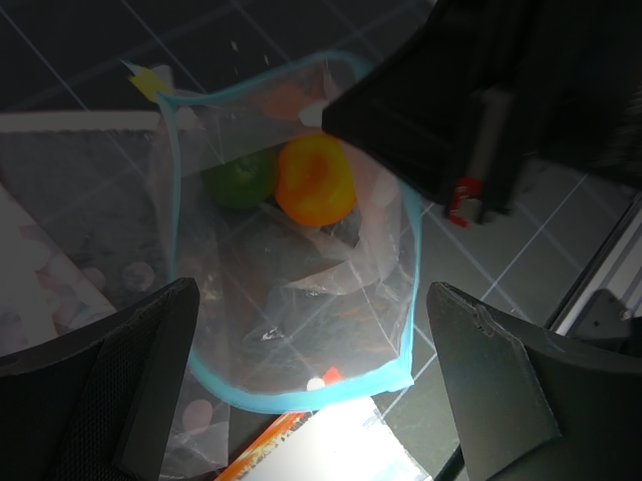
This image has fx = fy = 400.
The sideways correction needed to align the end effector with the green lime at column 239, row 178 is 6.4cm left.
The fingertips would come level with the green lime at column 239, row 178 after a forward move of 16.8cm.
